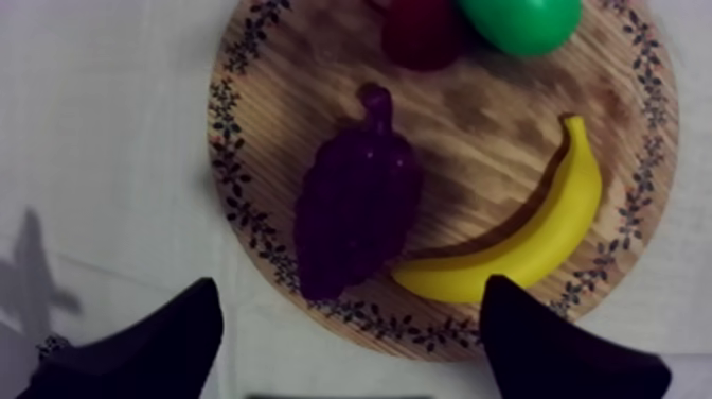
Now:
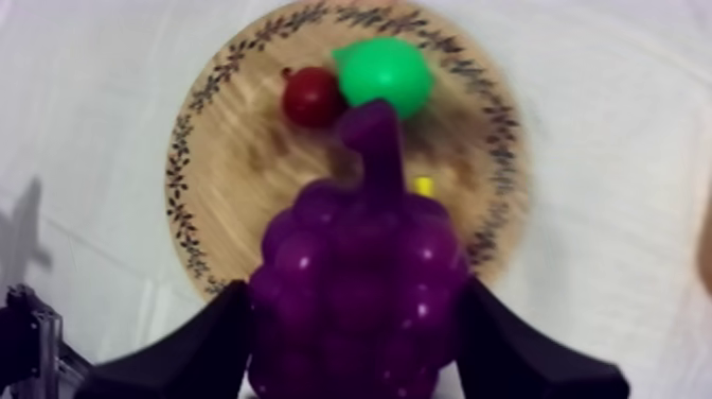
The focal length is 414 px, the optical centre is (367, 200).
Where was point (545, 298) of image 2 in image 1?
[691, 233]
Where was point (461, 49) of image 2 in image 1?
out of view
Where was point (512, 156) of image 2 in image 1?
[659, 82]
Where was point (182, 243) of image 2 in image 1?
[260, 253]
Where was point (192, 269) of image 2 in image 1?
[281, 282]
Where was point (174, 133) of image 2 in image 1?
[211, 108]
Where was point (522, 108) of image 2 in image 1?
[659, 26]
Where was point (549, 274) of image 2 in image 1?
[694, 207]
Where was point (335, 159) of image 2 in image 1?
[456, 106]
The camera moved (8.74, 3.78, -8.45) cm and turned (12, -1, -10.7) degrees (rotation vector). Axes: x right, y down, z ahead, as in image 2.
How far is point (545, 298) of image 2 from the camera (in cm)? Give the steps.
Same point in image 1: (691, 233)
Lens distortion: too large to triangulate
Depth ~ 29.8 cm
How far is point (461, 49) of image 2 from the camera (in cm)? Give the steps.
Same point in image 1: out of view, so can't triangulate
Depth ~ 29.9 cm
